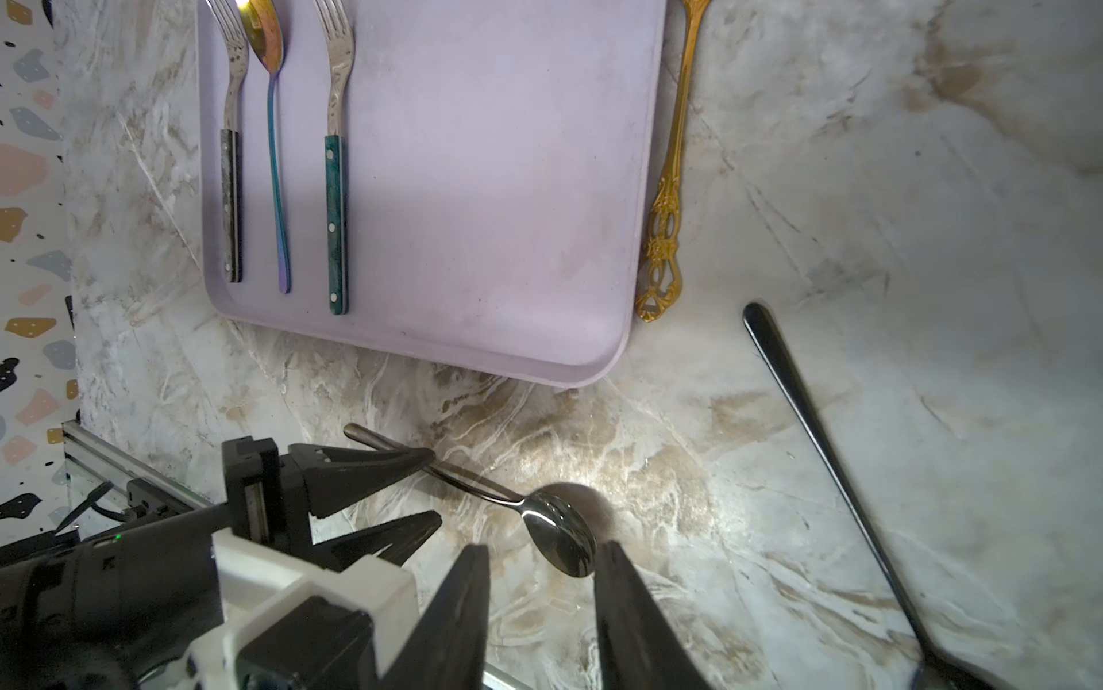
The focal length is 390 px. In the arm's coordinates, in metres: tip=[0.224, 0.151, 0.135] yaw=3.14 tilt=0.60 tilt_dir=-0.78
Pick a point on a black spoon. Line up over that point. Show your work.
Black spoon: at (940, 667)
Spot straight below the gripper: (646, 434)
Error right in the picture ≈ 0.120 m
Error up in the picture ≈ -0.075 m
Picture right, in the arm's axes = (cos(yaw), sin(yaw)) = (cos(3.14), sin(3.14)) = (-1.000, 0.002)
Picture up, in the arm's axes = (-sin(yaw), cos(yaw)) = (-0.002, -1.000)
Move = error right × picture right + error up × picture up = 0.120 × (-1.000, 0.002) + (-0.075) × (-0.002, -1.000) = (-0.120, 0.075) m
Target = tip + move = (0.224, 0.151) + (-0.120, 0.075) = (0.104, 0.226) m
Distance to move = √((-0.120)² + 0.075²) = 0.142 m
Already lined up (within 0.02 m)? 0.142 ≥ 0.02, so no
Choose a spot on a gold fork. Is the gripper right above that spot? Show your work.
Gold fork: at (660, 291)
Spot straight below the gripper: (646, 434)
Error right in the picture ≈ 0.007 m
Error up in the picture ≈ 0.070 m
Picture right, in the arm's axes = (cos(yaw), sin(yaw)) = (cos(3.14), sin(3.14)) = (-1.000, 0.002)
Picture up, in the arm's axes = (-sin(yaw), cos(yaw)) = (-0.002, -1.000)
Move = error right × picture right + error up × picture up = 0.007 × (-1.000, 0.002) + 0.070 × (-0.002, -1.000) = (-0.007, -0.070) m
Target = tip + move = (0.224, 0.151) + (-0.007, -0.070) = (0.217, 0.081) m
Distance to move = √((-0.007)² + (-0.070)²) = 0.070 m
Lined up (within 0.02 m)? 0.070 ≥ 0.02, so no
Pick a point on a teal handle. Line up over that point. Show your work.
Teal handle: at (335, 145)
Spot straight below the gripper: (646, 434)
Error right in the picture ≈ -0.209 m
Error up in the picture ≈ 0.166 m
Picture right, in the arm's axes = (cos(yaw), sin(yaw)) = (cos(3.14), sin(3.14)) = (-1.000, 0.002)
Picture up, in the arm's axes = (-sin(yaw), cos(yaw)) = (-0.002, -1.000)
Move = error right × picture right + error up × picture up = -0.209 × (-1.000, 0.002) + 0.166 × (-0.002, -1.000) = (0.209, -0.166) m
Target = tip + move = (0.224, 0.151) + (0.209, -0.166) = (0.433, -0.015) m
Distance to move = √(0.209² + (-0.166)²) = 0.267 m
Already lined up (within 0.02 m)? 0.267 ≥ 0.02, so no
